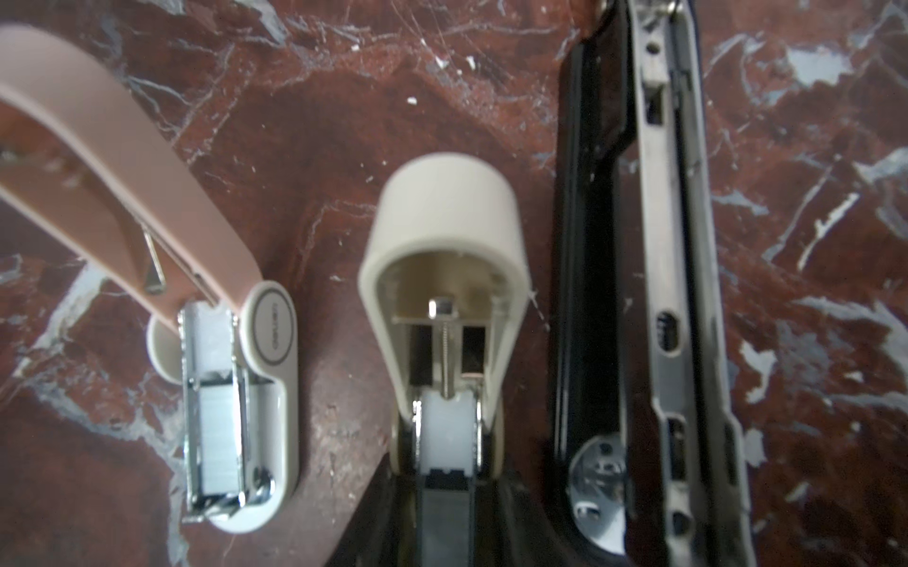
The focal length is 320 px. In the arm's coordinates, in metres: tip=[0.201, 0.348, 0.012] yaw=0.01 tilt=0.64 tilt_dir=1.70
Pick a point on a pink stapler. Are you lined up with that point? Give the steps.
Pink stapler: at (221, 417)
Where the gripper would land if lowered vertically: (438, 468)
Gap right in the picture: about -0.059 m
Gap up in the picture: about 0.016 m
Picture right, in the arm's axes = (cos(yaw), sin(yaw)) = (cos(0.01), sin(0.01)) = (1.000, 0.010)
Picture up, in the arm's axes = (-sin(yaw), cos(yaw)) = (-0.010, 1.000)
Move = gap right * picture right + gap up * picture up = -0.059 * (1.000, 0.010) + 0.016 * (-0.010, 1.000) = (-0.059, 0.015) m
New position = tip + move = (0.201, 0.348) + (-0.059, 0.015) = (0.142, 0.363) m
Distance to move = sqrt((-0.059)^2 + 0.015^2) = 0.061 m
Lined up (within 0.02 m)? 0.061 >= 0.02, so no
